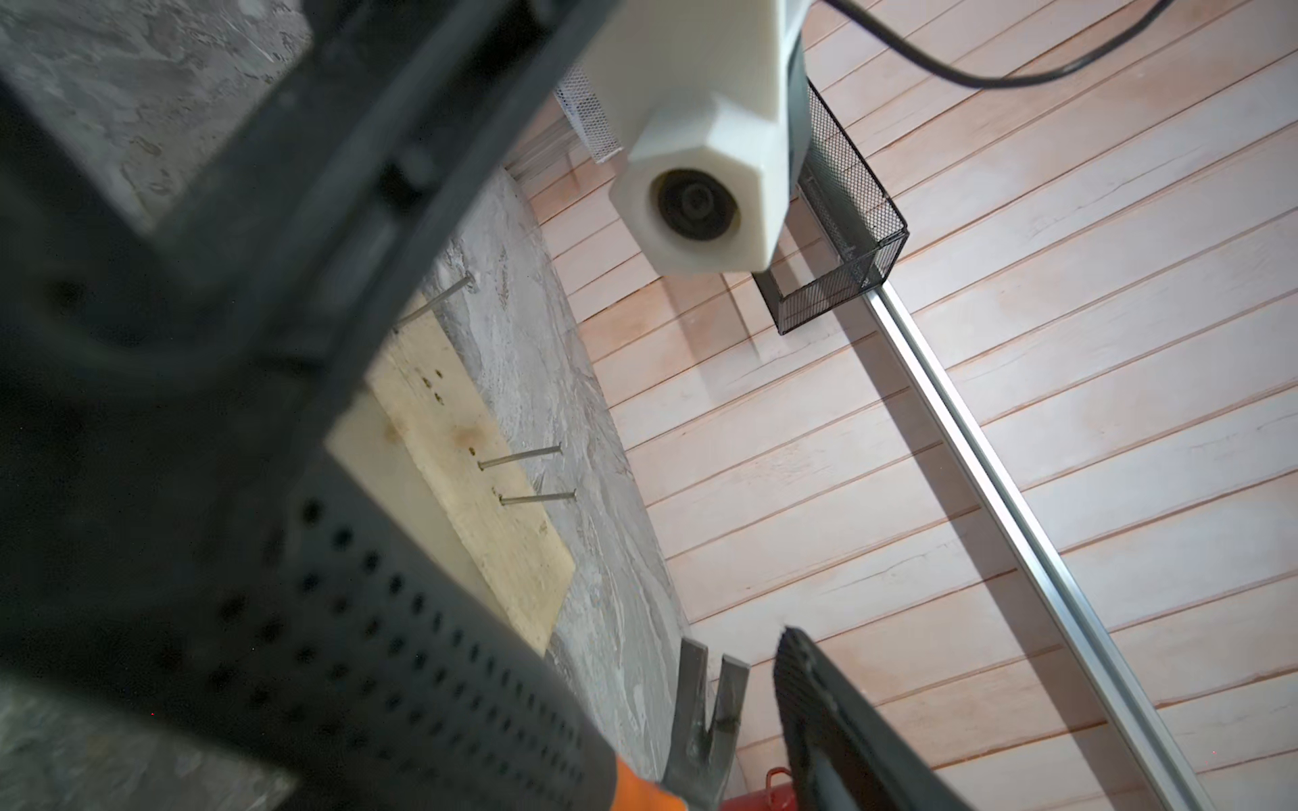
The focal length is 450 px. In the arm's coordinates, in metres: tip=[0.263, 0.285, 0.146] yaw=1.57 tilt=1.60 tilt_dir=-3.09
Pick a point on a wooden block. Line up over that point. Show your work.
Wooden block: pixel (416, 378)
Spot straight below the gripper: below the picture
Offset right in the picture ≈ -0.057 m
Offset up in the picture ≈ 0.147 m
Picture right, in the arm's axes = (cos(yaw), sin(yaw)) = (cos(1.57), sin(1.57)) = (0.001, 1.000)
Picture up, in the arm's axes = (-sin(yaw), cos(yaw)) = (-1.000, 0.001)
Move = offset right × picture right + offset up × picture up = -0.057 × (0.001, 1.000) + 0.147 × (-1.000, 0.001) = (-0.147, -0.057) m
New position = tip + move = (0.263, 0.285) + (-0.147, -0.057) = (0.116, 0.228) m
Distance to move = √((-0.147)² + (-0.057)²) = 0.158 m
Lined up already (within 0.02 m)? 0.158 ≥ 0.02, so no
